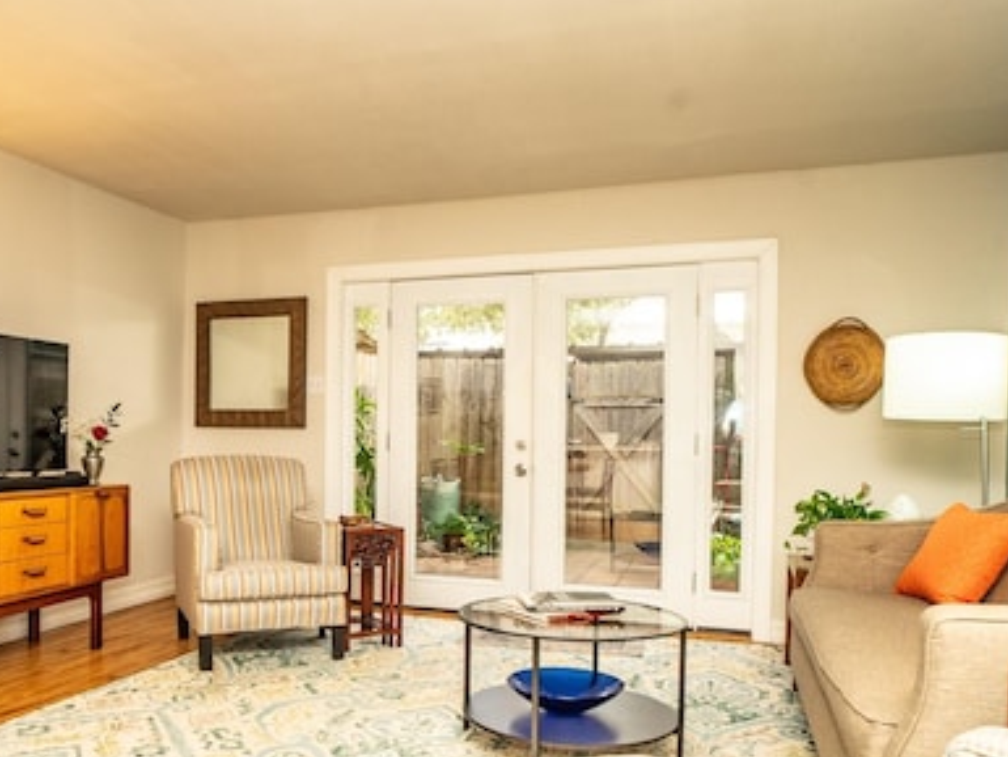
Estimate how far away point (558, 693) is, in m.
2.627
